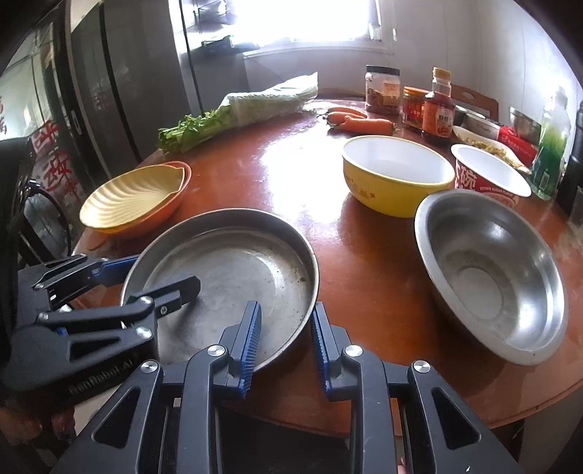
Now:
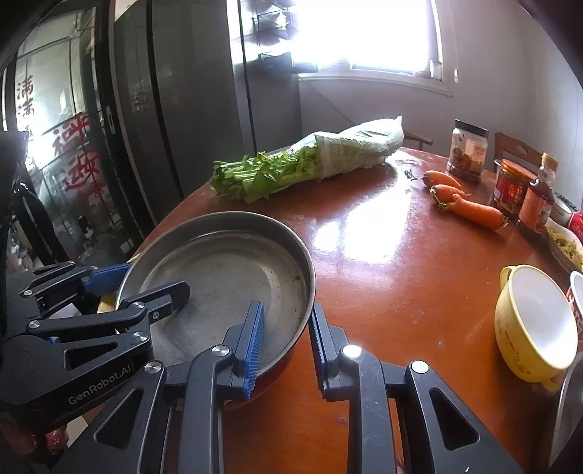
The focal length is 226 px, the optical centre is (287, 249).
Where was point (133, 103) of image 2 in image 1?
[95, 103]
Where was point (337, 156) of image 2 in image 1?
[247, 108]
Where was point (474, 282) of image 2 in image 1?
hidden
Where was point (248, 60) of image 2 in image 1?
[191, 49]
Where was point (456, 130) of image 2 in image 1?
[367, 74]
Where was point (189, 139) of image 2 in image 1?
[148, 125]
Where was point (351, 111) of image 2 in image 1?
hidden
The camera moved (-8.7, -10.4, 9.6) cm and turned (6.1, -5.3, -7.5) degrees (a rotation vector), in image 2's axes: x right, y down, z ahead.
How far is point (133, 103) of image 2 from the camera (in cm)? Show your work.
Match in image 1: (95, 103)
Lens distortion: too large to triangulate
Depth by eye ~ 87.5 cm
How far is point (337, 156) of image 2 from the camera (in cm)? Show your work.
Match in image 1: (247, 108)
Lens distortion: too large to triangulate
Depth by eye ~ 33.1 cm
